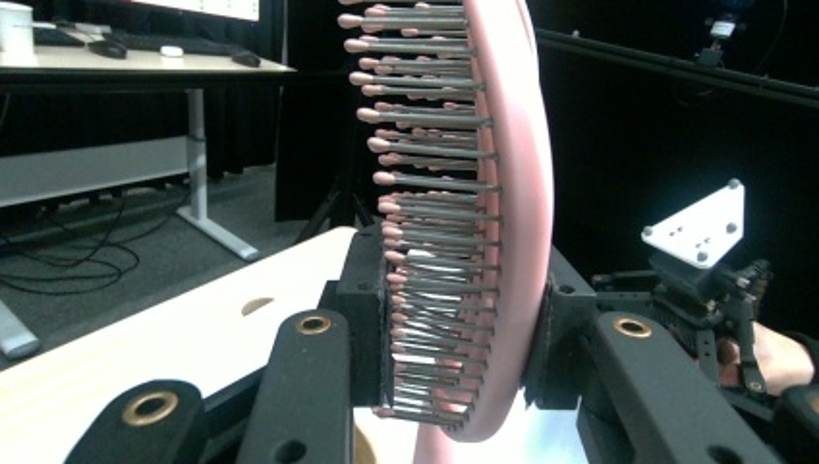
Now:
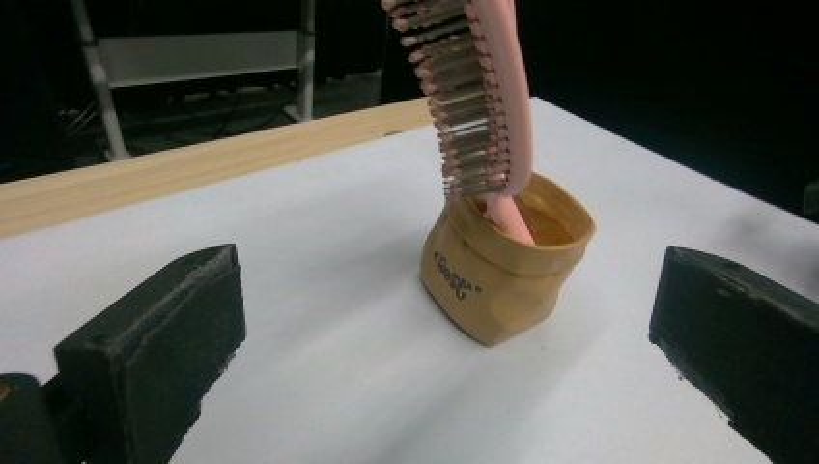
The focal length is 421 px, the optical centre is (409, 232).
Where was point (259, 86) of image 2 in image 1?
[149, 187]
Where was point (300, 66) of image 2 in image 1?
[191, 170]
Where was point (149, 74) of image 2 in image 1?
[11, 194]
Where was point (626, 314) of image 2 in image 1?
out of view
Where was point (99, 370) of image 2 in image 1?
on the gripper
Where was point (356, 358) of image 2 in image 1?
out of view
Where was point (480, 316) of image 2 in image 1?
out of view
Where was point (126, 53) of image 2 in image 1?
out of view
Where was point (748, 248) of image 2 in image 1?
hidden
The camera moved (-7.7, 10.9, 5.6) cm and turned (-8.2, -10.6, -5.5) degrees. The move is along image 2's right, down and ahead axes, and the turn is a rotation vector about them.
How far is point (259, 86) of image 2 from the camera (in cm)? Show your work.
Same point in image 1: (149, 187)
Lens distortion: small
Without the rotation = (149, 187) rotated by (8.2, 10.6, 5.5) degrees = (249, 112)
Shift in y = 112 − 86 = 26 px
Pixels from centre = 112 − 232 = -120 px
Depth = (focal length × move down − pixels from centre × move ahead) / shift = (421 × 10.9 − (-120) × 5.6) / 26 = (4588.9 − (-672)) / 26 = 5260.9 / 26 = 202.3 cm
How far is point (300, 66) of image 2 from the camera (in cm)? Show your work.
Same point in image 1: (191, 170)
Lens distortion: small
Without the rotation = (191, 170) rotated by (8.2, 10.6, 5.5) degrees = (286, 97)
Shift in y = 97 − 66 = 31 px
Pixels from centre = 97 − 232 = -135 px
Depth = (focal length × move down − pixels from centre × move ahead) / shift = (421 × 10.9 − (-135) × 5.6) / 31 = (4588.9 − (-756)) / 31 = 5344.9 / 31 = 172.4 cm
